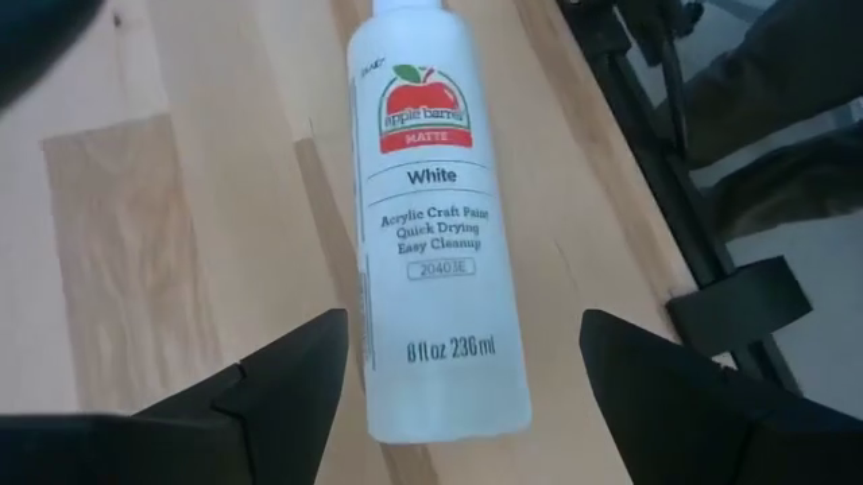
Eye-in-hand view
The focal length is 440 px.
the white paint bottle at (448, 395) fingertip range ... 2.1 centimeters
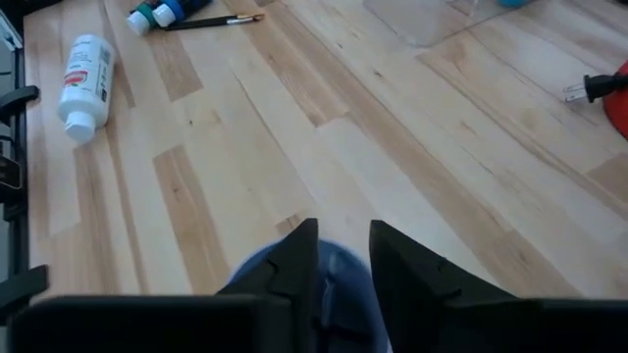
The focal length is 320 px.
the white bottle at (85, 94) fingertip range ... 40.1 centimeters
